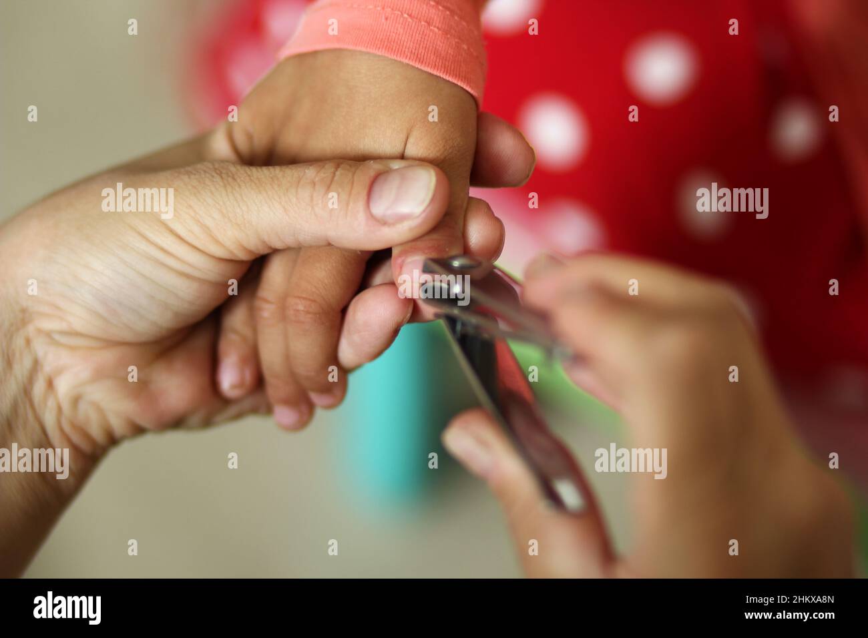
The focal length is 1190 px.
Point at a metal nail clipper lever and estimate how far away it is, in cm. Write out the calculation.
Pixel: (502, 366)
Endpoints: (451, 257), (575, 512)
Apparent size = sqrt((575 - 451)^2 + (512 - 257)^2) = 284 px
Physical size: about 5.3 cm
Depth = focal length * physical size / apparent size = 1190 * 5.3 / 284 = 22.2 cm
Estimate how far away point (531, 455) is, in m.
0.21
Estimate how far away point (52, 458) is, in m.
0.29
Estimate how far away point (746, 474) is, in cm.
20.8
